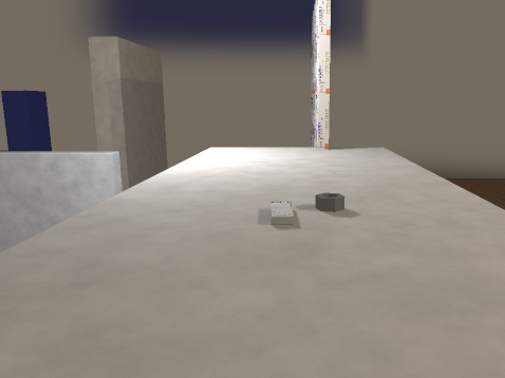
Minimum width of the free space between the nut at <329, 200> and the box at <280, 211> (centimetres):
3.9 cm
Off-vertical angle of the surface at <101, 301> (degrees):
90 deg
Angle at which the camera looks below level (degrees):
11 deg
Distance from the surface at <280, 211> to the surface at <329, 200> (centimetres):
8.5 cm
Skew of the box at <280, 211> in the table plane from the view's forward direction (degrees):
2 deg
